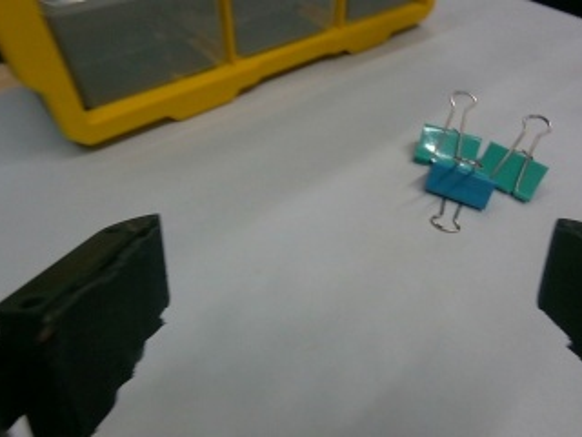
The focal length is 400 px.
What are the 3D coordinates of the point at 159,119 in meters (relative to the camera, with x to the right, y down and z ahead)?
(-0.098, -0.074, 0.303)

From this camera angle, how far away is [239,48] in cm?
32.3

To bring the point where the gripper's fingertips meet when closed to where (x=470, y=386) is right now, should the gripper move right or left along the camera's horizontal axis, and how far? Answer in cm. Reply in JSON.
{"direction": "right", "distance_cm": 6.8}

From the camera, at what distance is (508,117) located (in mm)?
323

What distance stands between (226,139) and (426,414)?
22.4 centimetres

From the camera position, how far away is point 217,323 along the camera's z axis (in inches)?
7.96

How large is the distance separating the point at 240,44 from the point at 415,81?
16.1 cm

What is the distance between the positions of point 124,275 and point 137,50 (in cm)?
24.9

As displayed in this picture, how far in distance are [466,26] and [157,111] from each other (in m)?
0.363

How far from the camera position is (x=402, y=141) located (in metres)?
0.301

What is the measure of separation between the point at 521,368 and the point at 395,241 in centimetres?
9.3

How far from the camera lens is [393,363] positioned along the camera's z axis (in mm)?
188

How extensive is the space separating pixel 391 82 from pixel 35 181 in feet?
0.963

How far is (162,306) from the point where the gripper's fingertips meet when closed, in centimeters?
5.2

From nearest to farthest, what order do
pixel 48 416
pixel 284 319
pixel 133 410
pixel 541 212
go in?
pixel 48 416, pixel 133 410, pixel 284 319, pixel 541 212

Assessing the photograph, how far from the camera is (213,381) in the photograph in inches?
7.22

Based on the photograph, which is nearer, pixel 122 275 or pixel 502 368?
pixel 122 275

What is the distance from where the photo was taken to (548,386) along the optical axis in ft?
0.589

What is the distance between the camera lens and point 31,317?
0.192 ft

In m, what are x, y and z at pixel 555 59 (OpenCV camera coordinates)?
(0.277, -0.167, 0.393)

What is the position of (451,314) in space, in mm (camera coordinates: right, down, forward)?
(86, 51, 205)

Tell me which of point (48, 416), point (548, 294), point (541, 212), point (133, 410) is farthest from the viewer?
point (541, 212)

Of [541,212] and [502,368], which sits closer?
[502,368]

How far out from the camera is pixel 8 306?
0.198ft

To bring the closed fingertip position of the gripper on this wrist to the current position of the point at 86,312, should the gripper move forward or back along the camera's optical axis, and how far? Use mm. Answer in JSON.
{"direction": "back", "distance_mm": 47}

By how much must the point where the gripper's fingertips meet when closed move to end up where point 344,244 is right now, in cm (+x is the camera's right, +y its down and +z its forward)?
(1.5, 0.8, 12.2)
